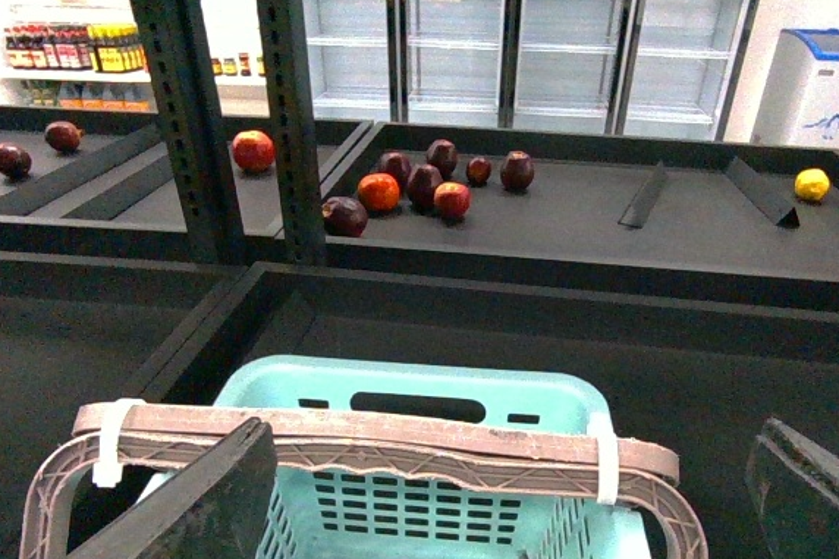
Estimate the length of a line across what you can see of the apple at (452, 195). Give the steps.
Real size ≈ 7.8 cm
Endpoints: (452, 182), (452, 220)
Size in the image = 220 − 182 = 38 px
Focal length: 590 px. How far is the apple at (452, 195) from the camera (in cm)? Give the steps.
Depth = focal length × real size / size in the image = 590 × 7.8 / 38 = 121.1 cm
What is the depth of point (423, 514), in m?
0.515
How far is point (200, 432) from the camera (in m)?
0.283
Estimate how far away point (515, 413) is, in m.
0.470
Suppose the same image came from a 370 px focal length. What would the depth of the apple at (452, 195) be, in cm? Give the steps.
Depth = focal length × real size / size in the image = 370 × 7.8 / 38 = 75.9 cm
